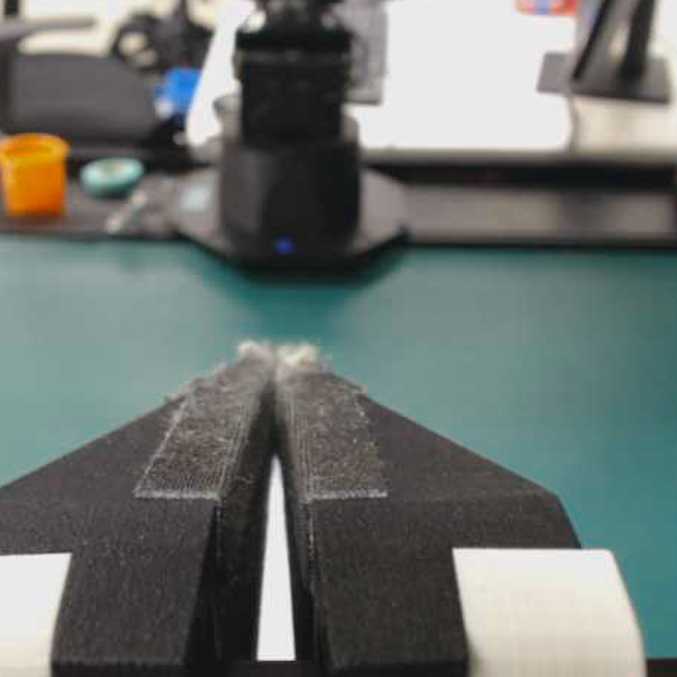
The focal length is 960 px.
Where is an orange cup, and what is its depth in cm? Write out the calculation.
Location: (33, 172)
Opposite edges: (29, 135), (29, 218)
Size in pixels = 218 - 135 = 83 px
True size ≈ 7.8 cm
Depth = focal length * true size / size in pixels = 960 * 7.8 / 83 = 90.2 cm
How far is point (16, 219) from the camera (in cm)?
85.0
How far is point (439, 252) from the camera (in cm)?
83.3
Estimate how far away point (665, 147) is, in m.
1.007
